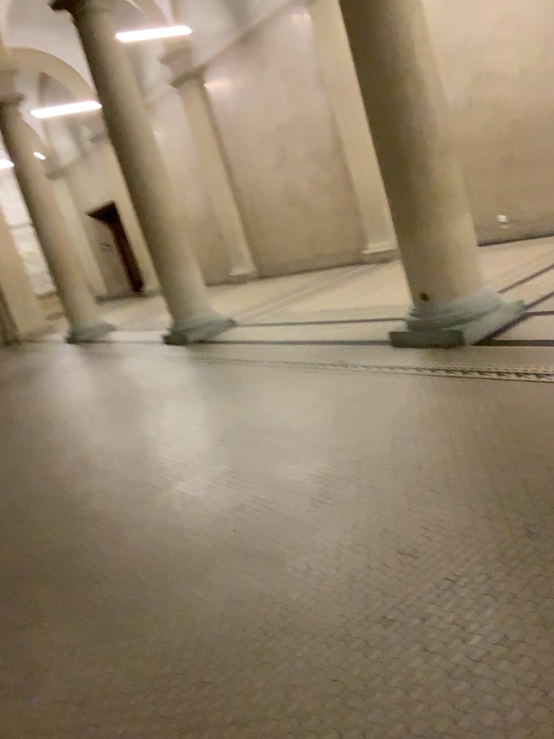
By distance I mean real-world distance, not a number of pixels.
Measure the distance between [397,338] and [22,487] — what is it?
274 cm

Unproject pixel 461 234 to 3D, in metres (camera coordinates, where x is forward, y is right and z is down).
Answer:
(4.67, 1.33, -0.98)

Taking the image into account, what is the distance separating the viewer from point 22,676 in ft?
7.13

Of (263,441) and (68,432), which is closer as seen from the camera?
(263,441)

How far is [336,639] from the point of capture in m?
1.92

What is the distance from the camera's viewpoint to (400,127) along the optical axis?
4384 millimetres

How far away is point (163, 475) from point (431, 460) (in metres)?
1.51

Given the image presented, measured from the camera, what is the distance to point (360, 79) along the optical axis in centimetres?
432

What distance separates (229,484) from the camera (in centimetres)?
323

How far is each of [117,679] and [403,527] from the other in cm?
110

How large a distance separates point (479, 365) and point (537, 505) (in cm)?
171

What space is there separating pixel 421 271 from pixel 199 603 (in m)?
3.12

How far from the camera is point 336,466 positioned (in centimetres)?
308

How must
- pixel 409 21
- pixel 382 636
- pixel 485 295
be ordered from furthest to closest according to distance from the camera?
1. pixel 485 295
2. pixel 409 21
3. pixel 382 636

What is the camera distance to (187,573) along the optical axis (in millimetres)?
2509

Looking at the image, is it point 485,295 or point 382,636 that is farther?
point 485,295

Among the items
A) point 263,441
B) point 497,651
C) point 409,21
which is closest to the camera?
point 497,651

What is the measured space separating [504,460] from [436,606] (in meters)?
0.93

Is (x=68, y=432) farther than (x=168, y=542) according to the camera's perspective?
Yes

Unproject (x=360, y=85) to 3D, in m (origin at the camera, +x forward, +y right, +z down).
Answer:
(4.35, 0.57, -1.93)

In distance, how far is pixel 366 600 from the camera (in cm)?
205

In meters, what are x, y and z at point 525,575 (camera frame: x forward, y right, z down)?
(1.95, 0.74, 0.62)

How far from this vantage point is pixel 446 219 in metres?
4.58
